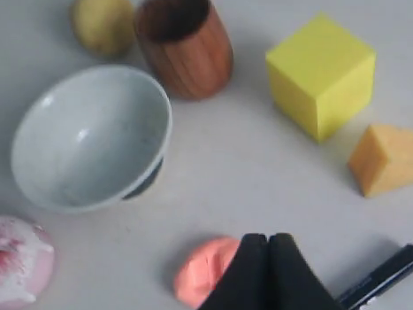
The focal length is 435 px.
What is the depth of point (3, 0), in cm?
52.8
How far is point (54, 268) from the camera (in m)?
0.35
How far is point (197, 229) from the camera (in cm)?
34.6
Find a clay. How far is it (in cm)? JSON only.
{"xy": [205, 269], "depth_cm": 31.0}
